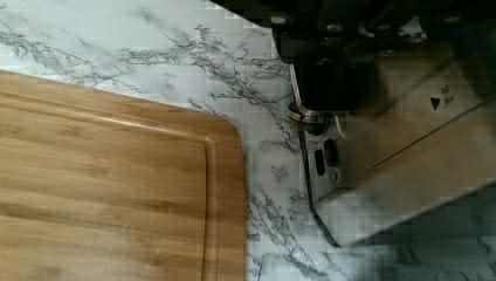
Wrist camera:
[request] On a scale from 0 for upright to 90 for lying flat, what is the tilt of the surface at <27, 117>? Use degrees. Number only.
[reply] 89
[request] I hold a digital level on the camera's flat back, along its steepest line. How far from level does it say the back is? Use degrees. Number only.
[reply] 27
